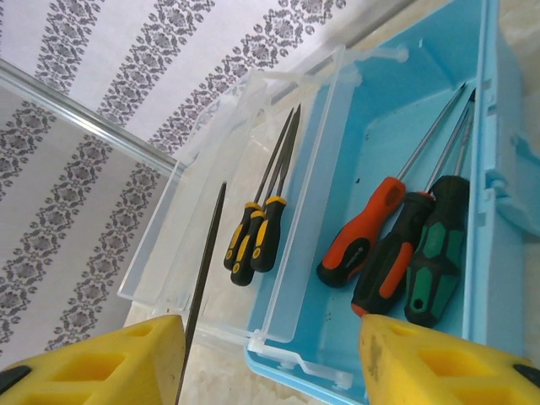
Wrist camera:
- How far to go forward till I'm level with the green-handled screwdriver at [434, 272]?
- Around 0.090 meters to go.
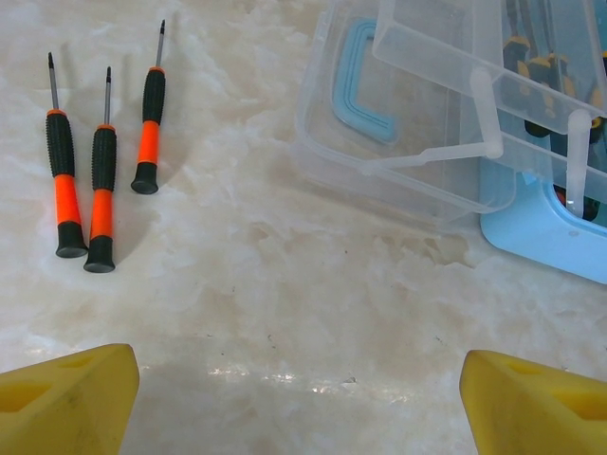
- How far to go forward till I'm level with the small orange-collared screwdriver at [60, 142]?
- Around 0.151 meters to go.
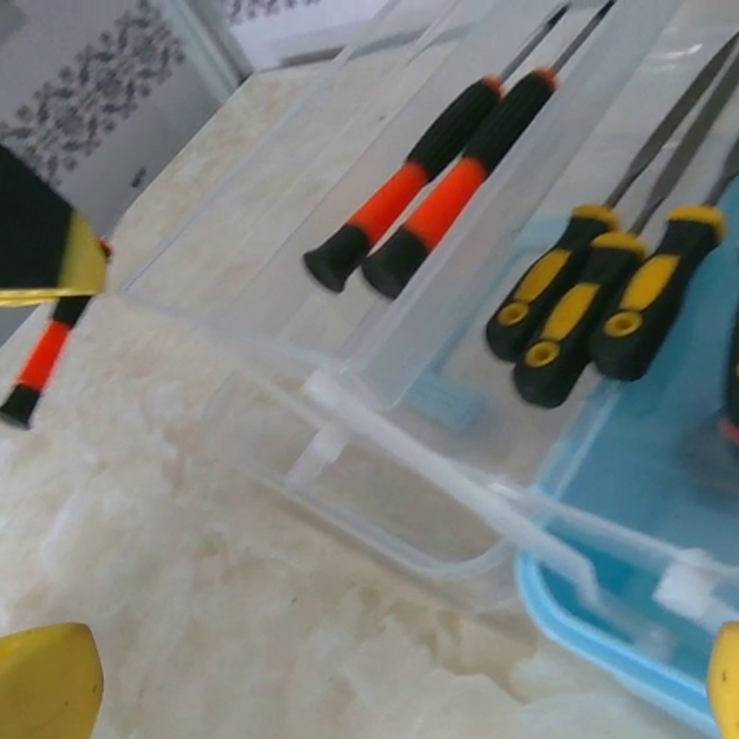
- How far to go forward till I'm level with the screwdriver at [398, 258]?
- Around 0.109 meters to go.
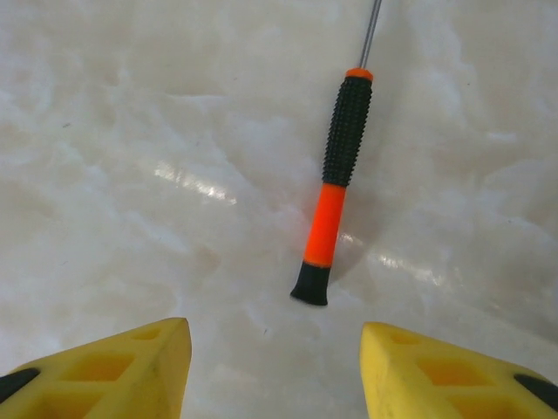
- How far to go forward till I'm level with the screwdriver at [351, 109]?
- Around 0.068 meters to go.
